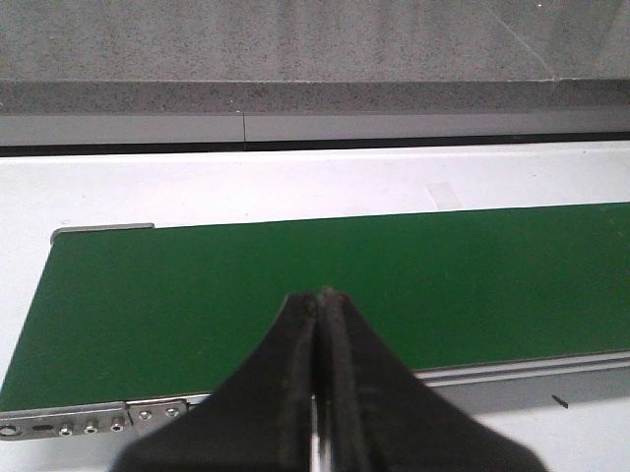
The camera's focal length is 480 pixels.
Distance of the point at (315, 209) from the lens? 52.8 cm
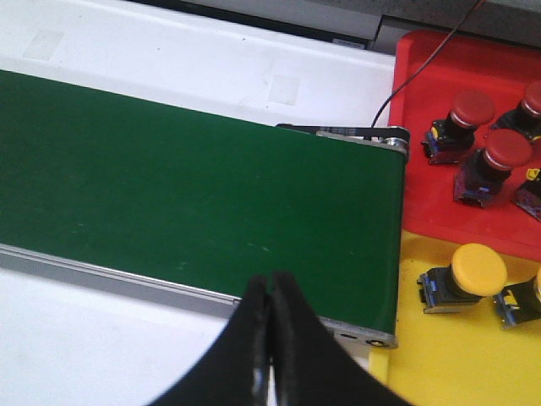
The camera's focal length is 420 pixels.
Distance of the point at (259, 258) from the lens? 29.8 cm
